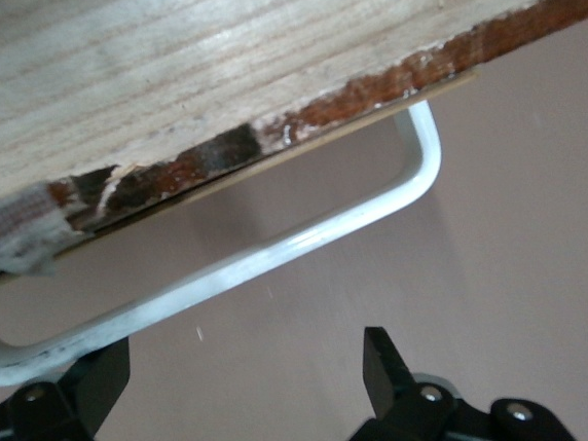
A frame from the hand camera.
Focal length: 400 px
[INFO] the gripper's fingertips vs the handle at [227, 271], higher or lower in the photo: lower
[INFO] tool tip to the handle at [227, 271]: 5.4 centimeters
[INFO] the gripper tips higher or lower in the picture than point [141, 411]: higher
